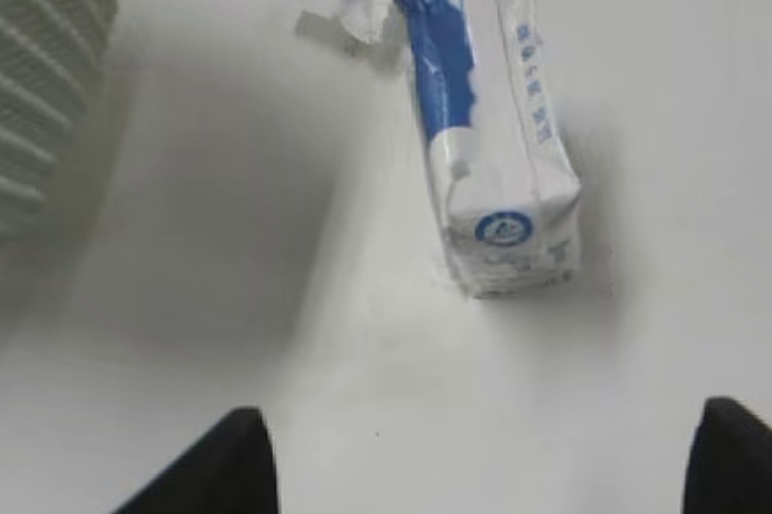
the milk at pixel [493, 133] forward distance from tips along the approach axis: 105 mm
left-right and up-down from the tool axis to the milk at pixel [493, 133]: right: 4 mm, up: 22 mm
